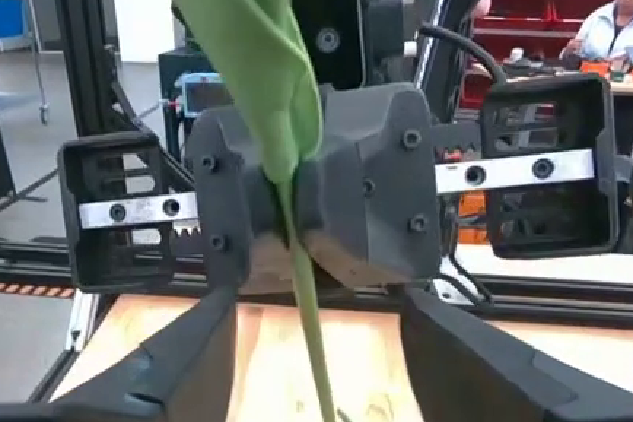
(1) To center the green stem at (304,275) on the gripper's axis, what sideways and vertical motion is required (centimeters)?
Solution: 0.4 centimetres left and 0.5 centimetres up
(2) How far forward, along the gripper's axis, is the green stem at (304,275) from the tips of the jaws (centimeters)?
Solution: 0.6 centimetres
